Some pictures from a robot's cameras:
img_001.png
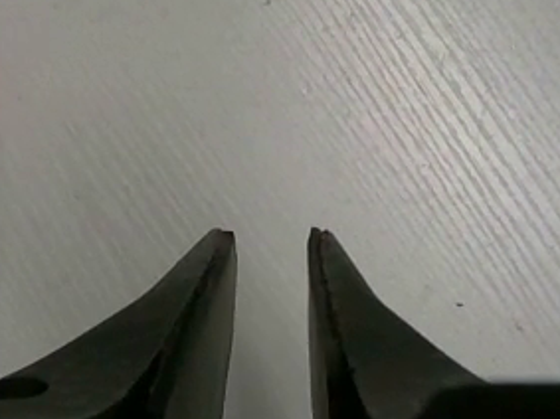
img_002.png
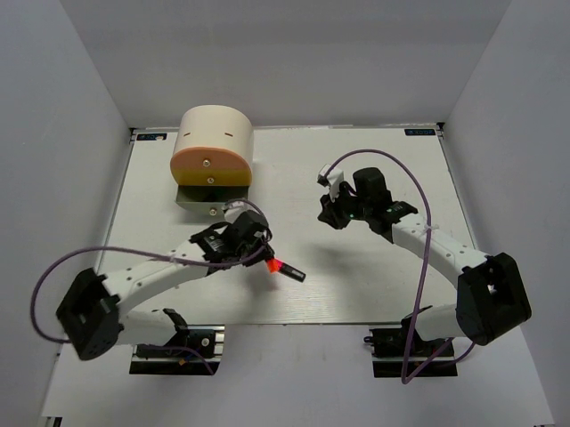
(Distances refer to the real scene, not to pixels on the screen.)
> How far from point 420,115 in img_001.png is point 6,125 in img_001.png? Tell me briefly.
My estimate is 14.7 centimetres.
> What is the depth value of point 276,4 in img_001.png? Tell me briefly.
27.2 centimetres, roughly.
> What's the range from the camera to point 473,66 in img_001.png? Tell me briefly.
It's roughly 26.6 centimetres from the lens.
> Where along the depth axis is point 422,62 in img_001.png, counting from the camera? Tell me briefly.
It's 26.7 centimetres away.
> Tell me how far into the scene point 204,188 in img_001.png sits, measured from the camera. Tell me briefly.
Approximately 27.2 centimetres.
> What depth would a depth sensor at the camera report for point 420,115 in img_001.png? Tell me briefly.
The camera is 26.7 centimetres from point 420,115 in img_001.png.
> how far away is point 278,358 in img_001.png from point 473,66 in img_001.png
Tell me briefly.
Estimated: 12.2 centimetres.
